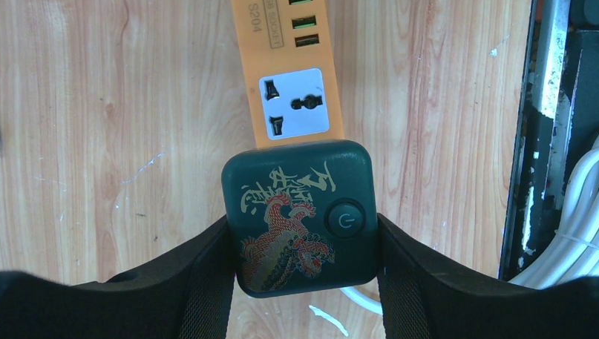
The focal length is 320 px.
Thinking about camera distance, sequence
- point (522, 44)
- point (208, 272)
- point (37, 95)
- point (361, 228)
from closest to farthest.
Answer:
1. point (208, 272)
2. point (361, 228)
3. point (522, 44)
4. point (37, 95)

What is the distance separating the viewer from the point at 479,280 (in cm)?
6.9

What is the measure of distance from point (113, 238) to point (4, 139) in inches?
3.79

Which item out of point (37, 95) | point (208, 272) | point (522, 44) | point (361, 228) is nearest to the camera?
point (208, 272)

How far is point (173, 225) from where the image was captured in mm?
217

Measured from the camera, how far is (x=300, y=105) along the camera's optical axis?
167mm

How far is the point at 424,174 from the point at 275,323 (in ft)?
0.47

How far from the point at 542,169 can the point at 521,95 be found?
0.05m

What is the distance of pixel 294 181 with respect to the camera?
116 millimetres

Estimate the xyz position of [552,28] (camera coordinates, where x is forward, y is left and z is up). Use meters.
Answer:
(0.189, -0.154, 0.086)

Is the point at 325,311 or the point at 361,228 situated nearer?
the point at 361,228

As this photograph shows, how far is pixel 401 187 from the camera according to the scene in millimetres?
204

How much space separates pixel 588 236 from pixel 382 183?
11.9 centimetres

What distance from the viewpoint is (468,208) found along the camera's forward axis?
0.664 ft

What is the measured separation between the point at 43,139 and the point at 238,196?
182mm

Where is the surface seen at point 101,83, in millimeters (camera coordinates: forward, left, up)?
(210, 128, 56)

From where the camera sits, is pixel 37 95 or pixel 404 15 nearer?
pixel 404 15

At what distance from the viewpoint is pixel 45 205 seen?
0.728 ft

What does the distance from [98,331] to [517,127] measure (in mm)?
229

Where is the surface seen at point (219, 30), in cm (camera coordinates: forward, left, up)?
(20.2, 5.0, 8.6)

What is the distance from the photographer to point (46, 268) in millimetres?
227

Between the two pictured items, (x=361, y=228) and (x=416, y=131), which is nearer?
(x=361, y=228)

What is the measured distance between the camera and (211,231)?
11.4 cm
